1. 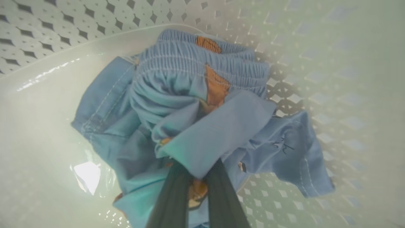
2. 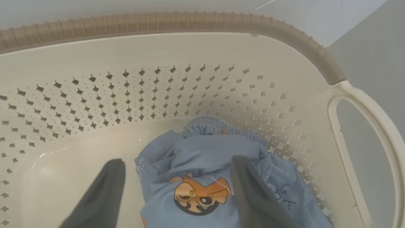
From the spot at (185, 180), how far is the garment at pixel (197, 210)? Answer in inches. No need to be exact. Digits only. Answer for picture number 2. 1
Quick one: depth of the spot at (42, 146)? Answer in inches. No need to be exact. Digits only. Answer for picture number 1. 8
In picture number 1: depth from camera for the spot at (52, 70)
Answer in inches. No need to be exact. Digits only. 5
